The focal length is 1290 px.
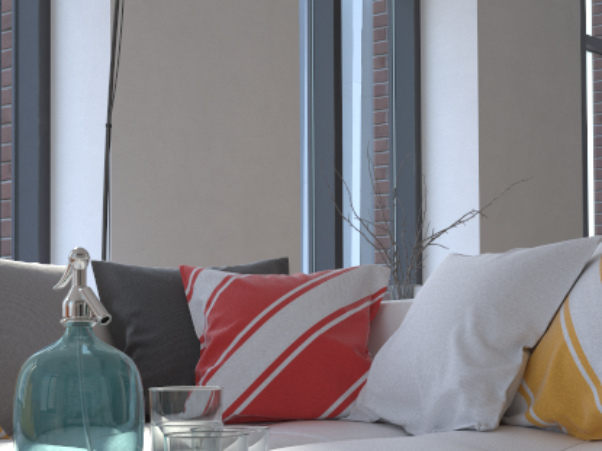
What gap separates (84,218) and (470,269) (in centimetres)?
214

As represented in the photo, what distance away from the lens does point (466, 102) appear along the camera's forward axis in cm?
633

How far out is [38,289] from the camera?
9.50 ft

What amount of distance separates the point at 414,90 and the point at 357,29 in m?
0.42

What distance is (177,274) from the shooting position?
129 inches

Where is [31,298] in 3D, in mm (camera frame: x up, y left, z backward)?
(-162, 601, -2859)

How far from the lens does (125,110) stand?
4588 mm

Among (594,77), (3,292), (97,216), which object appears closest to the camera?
(3,292)

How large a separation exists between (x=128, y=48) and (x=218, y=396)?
345cm

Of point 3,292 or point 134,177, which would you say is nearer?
point 3,292

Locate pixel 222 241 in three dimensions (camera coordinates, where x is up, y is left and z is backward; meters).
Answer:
(-0.06, 0.30, -4.91)

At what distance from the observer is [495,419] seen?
251cm

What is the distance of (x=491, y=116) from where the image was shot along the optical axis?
6.36 meters

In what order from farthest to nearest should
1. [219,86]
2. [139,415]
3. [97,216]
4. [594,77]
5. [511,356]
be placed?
[594,77] → [219,86] → [97,216] → [511,356] → [139,415]

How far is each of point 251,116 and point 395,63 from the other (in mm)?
1686

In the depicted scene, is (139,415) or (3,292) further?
(3,292)

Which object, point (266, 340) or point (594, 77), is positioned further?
point (594, 77)

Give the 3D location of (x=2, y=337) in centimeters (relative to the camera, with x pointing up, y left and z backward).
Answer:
(-24, 64, -275)

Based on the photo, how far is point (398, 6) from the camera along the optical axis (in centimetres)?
659

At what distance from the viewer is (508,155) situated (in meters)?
6.46

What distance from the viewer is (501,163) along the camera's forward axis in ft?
21.0

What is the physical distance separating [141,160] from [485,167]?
7.29ft

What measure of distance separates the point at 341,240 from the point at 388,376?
10.4 ft
